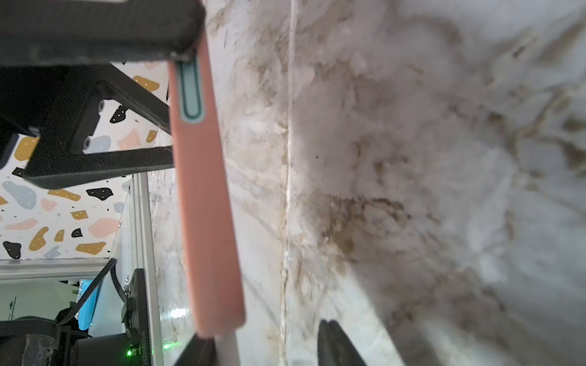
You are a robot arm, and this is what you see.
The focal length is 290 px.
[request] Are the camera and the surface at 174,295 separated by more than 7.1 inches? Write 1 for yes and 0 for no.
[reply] 1
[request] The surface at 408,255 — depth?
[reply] 10.2 centimetres
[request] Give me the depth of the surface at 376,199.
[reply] 11.4 centimetres
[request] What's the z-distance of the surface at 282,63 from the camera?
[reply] 17.5 centimetres
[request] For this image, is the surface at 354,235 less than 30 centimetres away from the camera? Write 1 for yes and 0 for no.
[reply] 1
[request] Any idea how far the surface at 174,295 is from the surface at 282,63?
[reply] 22.4 centimetres
